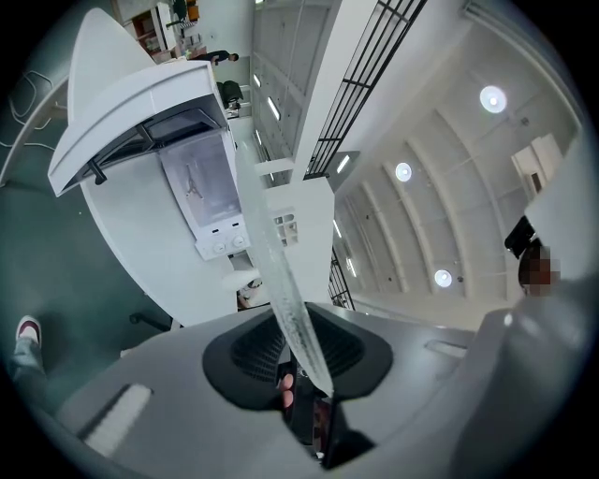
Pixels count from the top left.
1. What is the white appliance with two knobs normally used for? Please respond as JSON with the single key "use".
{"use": "heating food"}
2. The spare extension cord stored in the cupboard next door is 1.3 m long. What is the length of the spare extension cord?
1.3 m
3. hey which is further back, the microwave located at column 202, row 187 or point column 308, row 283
point column 308, row 283
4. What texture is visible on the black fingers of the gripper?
Ridged, with parallel grooves
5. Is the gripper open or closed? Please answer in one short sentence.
The gripper is closed on a thin, translucent object.
